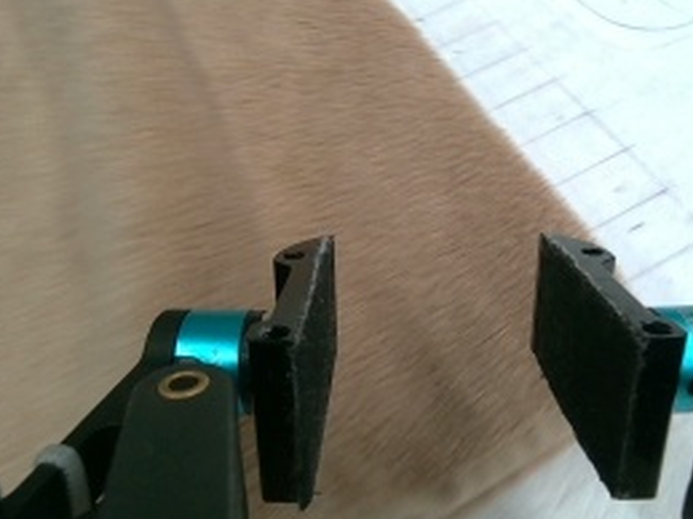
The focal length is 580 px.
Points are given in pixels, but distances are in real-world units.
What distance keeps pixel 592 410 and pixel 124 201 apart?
16.8 cm

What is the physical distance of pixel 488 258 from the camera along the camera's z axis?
0.584 feet

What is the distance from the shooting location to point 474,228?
0.604 feet

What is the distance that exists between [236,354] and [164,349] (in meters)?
0.010

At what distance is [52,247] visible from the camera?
0.669 ft

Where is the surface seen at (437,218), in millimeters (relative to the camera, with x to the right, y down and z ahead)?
(30, -13, 187)

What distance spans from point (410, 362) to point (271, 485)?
90 millimetres

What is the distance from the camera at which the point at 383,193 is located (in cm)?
19.4

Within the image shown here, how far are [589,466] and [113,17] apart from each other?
0.254 m

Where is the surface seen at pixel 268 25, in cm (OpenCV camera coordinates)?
(-3.2, -9.8, 24.5)

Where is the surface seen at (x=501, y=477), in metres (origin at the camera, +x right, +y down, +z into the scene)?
(0.040, 0.056, 0.147)

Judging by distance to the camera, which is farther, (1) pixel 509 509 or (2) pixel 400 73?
(2) pixel 400 73

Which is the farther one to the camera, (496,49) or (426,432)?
(496,49)

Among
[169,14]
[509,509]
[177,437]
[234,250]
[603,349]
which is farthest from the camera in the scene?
[169,14]

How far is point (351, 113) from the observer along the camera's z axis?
214 millimetres

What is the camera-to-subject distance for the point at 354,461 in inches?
6.04

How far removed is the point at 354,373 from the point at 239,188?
0.077 m

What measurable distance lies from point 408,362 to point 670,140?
0.117 metres

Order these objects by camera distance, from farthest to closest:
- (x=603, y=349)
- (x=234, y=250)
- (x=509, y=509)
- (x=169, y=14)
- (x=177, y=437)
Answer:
(x=169, y=14) > (x=234, y=250) > (x=509, y=509) > (x=603, y=349) > (x=177, y=437)

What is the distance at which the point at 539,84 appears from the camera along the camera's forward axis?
0.689ft

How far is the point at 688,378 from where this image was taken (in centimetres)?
7.7

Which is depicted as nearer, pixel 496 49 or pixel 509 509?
pixel 509 509

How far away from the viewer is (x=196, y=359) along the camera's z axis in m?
0.080
